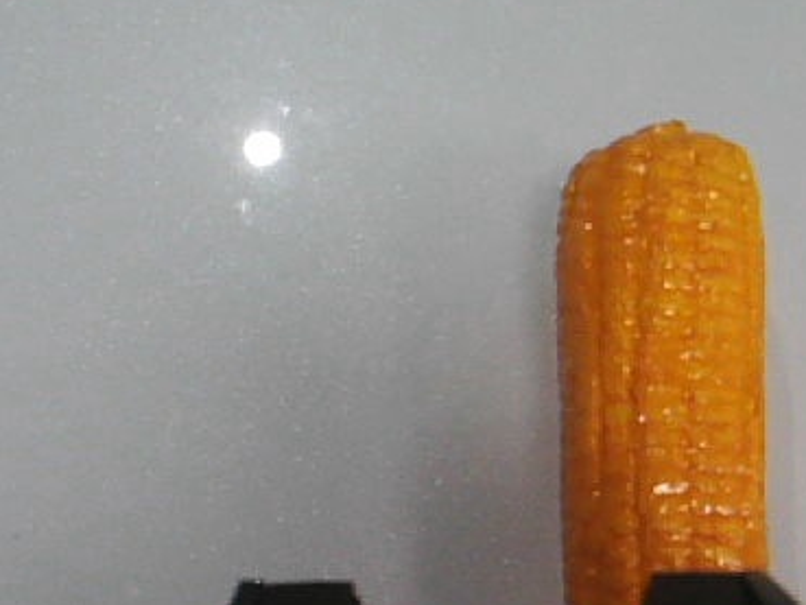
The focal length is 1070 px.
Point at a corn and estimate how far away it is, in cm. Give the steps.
Pixel: (658, 265)
Endpoints: (563, 463), (762, 462)
Size in the image = √((762 − 563)² + (463 − 462)²) = 199 px
Actual size ≈ 3.8 cm
Depth = focal length × actual size ÷ size in the image = 1070 × 3.8 ÷ 199 = 20.4 cm
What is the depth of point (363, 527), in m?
0.24
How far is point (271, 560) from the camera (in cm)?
23.9
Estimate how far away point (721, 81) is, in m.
0.28
